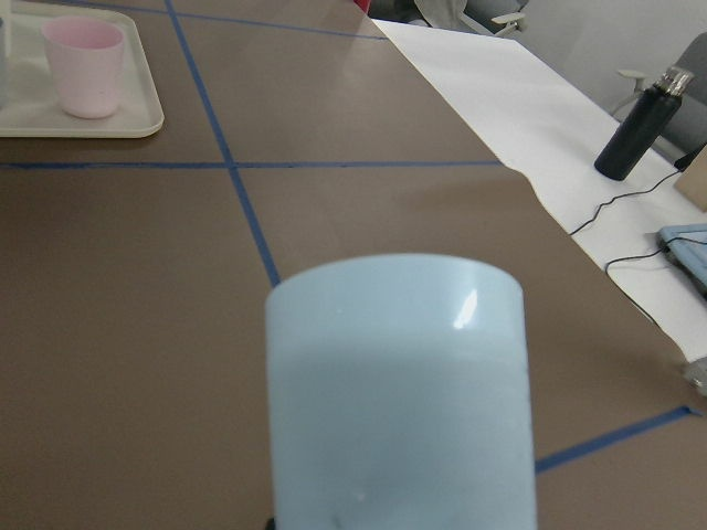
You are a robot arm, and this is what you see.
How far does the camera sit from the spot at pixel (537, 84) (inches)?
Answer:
Its depth is about 53 in.
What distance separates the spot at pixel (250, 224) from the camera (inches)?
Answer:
It's roughly 20 in from the lens.
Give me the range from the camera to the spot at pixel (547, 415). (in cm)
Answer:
The spot at pixel (547, 415) sits about 44 cm away.
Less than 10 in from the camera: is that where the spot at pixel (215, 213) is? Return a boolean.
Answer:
false
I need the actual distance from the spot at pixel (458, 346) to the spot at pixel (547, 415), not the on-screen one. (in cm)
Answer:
roughly 38 cm
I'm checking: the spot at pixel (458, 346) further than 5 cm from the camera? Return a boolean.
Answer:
true
